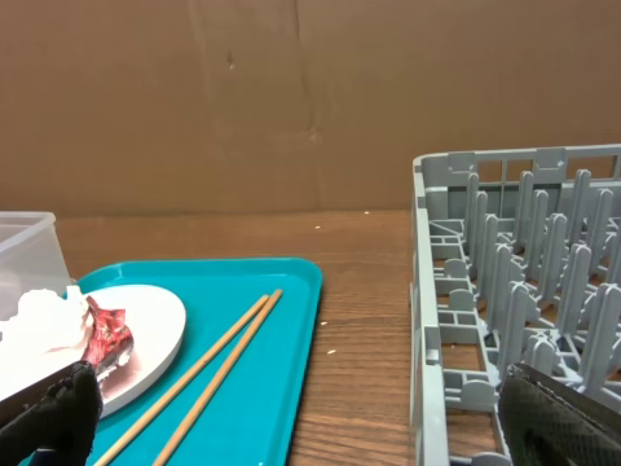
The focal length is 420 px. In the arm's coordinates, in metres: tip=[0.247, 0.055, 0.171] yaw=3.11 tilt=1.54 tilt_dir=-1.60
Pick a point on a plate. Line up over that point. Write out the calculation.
Plate: pixel (7, 373)
Going straight down, the gripper lands: below the picture
Error right in the picture ≈ -0.290 m
Error up in the picture ≈ 0.208 m
Picture right, in the arm's axes = (cos(yaw), sin(yaw)) = (cos(3.11), sin(3.11)) = (-1.000, 0.032)
Picture up, in the arm's axes = (-sin(yaw), cos(yaw)) = (-0.032, -1.000)
Move = error right · picture right + error up · picture up = -0.290 · (-1.000, 0.032) + 0.208 · (-0.032, -1.000) = (0.283, -0.217) m
Target = tip + move = (0.247, 0.055) + (0.283, -0.217) = (0.530, -0.162) m
Length of the move = √(0.283² + (-0.217)²) = 0.357 m
Lined up to begin with (within 0.02 m)? 0.357 ≥ 0.02, so no
